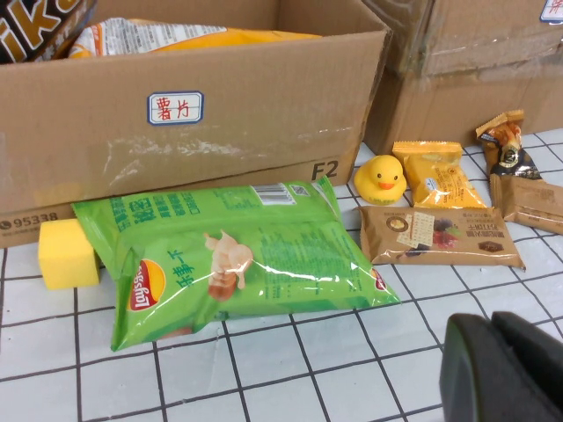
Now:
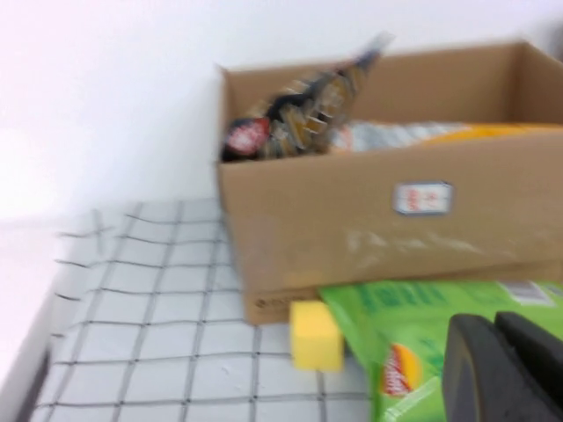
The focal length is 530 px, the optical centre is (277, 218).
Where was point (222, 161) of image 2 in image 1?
out of view
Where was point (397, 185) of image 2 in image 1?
[145, 94]
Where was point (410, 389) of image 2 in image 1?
[154, 303]
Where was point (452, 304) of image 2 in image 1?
[205, 213]
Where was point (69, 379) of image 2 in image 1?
out of view
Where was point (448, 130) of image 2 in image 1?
[205, 31]
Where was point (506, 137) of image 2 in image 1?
[251, 45]
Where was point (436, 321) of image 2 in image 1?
[187, 232]
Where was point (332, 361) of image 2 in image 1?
[89, 278]
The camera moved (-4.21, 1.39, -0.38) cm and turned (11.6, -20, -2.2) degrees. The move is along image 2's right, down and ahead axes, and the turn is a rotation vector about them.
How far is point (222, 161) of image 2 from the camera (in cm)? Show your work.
In image 1: out of view, so can't triangulate
Depth by eye ≈ 37.5 cm
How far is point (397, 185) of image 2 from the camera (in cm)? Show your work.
In image 1: (145, 94)
Lens distortion: small
Corrected for the turn = (145, 94) rotated by (-11.6, 20, 2.2) degrees = (337, 205)
Disparity in x = 337 − 397 = -60 px
Pixels from centre = 337 − 277 = 60 px
Depth = (focal length × move right − pixels from centre × move ahead) / disparity = (530 × (-4.21) − 60 × (-0.38)) / (-60) = (-2231.3 − (-22.8)) / (-60) = -2208.5 / (-60) = 36.8 cm
